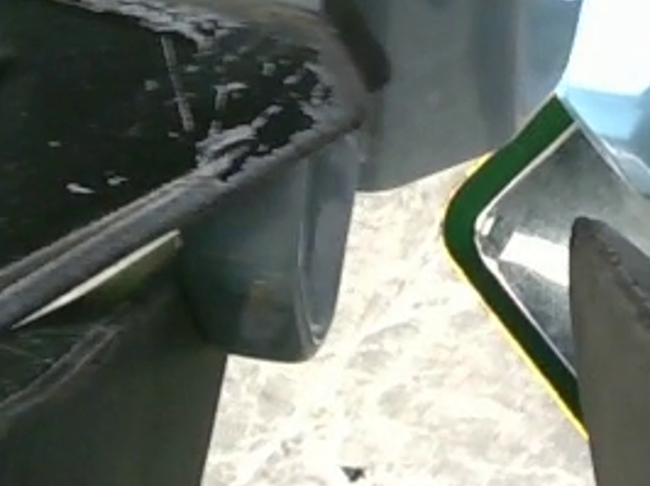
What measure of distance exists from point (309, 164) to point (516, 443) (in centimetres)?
37.4

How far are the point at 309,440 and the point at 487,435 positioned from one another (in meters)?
0.102

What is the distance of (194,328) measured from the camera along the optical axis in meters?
0.129

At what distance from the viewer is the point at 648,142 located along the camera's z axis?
37.2cm

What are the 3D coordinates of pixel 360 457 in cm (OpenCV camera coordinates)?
(1.9, 10.7, 50.1)

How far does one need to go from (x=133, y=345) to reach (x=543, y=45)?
7.1 cm

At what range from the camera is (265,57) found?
96 millimetres

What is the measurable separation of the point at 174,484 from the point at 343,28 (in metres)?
0.060

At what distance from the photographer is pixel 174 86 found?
98 millimetres

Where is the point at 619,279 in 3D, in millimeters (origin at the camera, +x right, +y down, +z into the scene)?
(35, 4, 112)

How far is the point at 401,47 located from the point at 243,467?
446 millimetres

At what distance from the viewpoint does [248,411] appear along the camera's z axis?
548mm

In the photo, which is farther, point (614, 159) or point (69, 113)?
point (614, 159)

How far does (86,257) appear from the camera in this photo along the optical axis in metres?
0.104

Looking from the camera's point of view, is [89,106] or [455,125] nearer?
[89,106]

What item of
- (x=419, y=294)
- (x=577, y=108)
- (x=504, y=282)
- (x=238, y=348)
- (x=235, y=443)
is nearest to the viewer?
(x=238, y=348)

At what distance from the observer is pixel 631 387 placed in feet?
0.329

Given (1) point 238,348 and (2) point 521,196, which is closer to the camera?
(1) point 238,348

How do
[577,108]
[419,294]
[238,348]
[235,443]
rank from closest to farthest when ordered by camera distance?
1. [238,348]
2. [577,108]
3. [419,294]
4. [235,443]

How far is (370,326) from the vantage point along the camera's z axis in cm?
51.8

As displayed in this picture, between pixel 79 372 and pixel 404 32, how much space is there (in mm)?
56

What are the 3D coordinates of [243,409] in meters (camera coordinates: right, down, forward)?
(-0.043, 0.090, 0.551)

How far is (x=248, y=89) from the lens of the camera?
98 mm
